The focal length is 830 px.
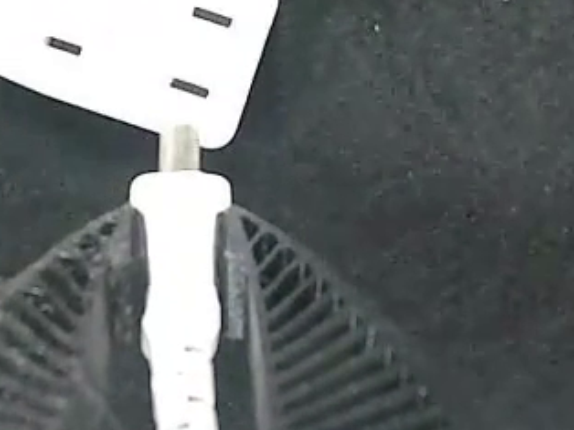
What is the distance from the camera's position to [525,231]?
161 millimetres

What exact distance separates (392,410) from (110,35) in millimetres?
75

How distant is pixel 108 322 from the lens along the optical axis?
11.1 centimetres

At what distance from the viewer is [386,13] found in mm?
149

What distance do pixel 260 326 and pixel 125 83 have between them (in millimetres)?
50

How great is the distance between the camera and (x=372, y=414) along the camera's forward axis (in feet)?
0.299

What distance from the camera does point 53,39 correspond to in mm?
132

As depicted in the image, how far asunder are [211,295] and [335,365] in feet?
0.108

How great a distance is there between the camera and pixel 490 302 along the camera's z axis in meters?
0.165

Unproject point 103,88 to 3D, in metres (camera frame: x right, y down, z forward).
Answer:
(-0.030, -0.021, 0.133)

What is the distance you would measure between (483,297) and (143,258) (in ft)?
0.238

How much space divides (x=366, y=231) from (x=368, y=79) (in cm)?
2.9

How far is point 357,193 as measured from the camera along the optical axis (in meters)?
0.157

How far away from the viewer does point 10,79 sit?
0.133m

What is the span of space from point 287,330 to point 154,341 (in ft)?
0.090

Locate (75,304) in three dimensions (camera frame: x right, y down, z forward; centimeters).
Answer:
(-2.7, 1.1, 10.6)

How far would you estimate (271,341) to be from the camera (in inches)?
4.04

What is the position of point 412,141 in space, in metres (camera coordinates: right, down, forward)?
(0.023, -0.014, 0.156)

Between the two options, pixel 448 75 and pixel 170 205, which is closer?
pixel 170 205

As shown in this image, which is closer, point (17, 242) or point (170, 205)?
point (170, 205)

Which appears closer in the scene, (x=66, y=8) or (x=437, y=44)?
(x=66, y=8)
